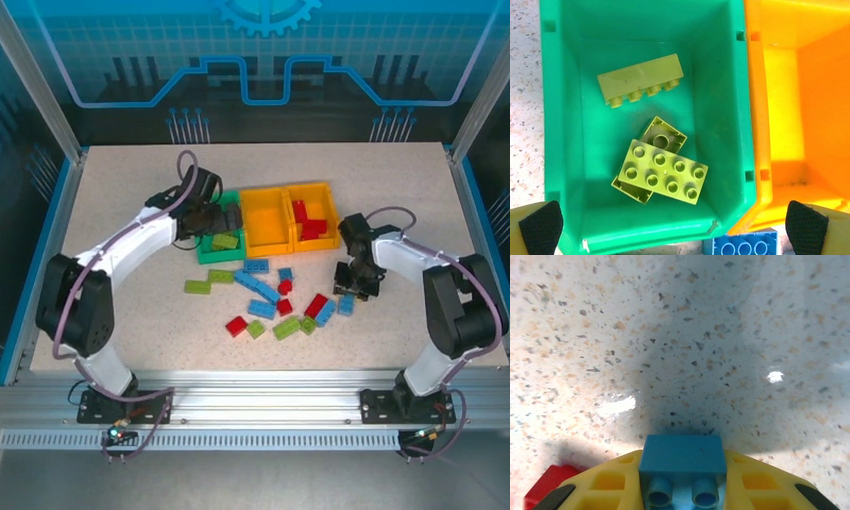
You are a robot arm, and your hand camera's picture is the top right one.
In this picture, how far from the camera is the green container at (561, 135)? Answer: 12.0 cm.
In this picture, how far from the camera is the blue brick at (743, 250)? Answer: 20.9 cm.
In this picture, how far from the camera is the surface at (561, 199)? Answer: 11.8 cm.
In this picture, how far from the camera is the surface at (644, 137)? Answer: 18.9 cm.
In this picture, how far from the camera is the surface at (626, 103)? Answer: 20.3 cm.
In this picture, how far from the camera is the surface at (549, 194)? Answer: 11.7 cm.
